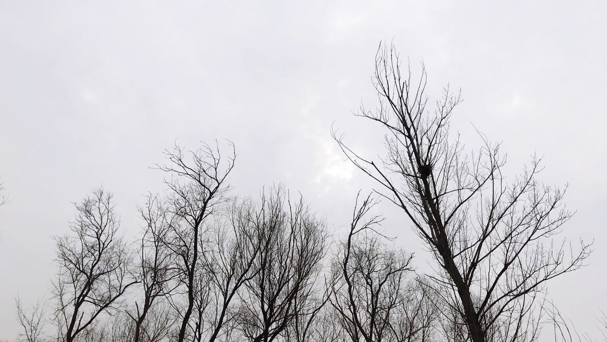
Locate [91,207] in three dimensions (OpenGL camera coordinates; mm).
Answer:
(-12297, -2088, -19422)

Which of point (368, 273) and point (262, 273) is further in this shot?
point (368, 273)

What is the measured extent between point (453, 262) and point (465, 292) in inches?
12.7

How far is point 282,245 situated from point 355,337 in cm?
323

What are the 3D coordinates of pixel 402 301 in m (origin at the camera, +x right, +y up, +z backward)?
(5.96, -7.85, -20.11)

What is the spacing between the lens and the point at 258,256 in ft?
21.5

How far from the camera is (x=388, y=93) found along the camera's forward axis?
4141 millimetres

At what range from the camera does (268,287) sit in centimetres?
551

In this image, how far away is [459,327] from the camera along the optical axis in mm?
3400

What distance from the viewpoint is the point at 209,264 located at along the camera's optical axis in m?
7.92

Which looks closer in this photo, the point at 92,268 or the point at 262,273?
the point at 262,273

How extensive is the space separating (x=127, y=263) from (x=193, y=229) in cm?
1351

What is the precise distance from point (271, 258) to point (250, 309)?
1.85 metres

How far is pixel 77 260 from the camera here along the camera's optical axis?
59.7 feet

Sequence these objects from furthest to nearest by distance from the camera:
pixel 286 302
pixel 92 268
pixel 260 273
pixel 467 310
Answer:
pixel 92 268 > pixel 260 273 > pixel 286 302 > pixel 467 310

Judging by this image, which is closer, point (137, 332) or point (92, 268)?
point (137, 332)

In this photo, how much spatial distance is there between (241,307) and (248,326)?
1851 mm

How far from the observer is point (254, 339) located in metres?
5.92

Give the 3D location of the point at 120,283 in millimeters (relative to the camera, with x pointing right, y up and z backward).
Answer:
(-10133, -6256, -18578)

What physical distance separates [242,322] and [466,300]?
5.90 meters

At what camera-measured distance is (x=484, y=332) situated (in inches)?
136

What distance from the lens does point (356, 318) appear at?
291 cm

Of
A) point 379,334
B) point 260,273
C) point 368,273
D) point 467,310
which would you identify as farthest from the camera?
point 368,273
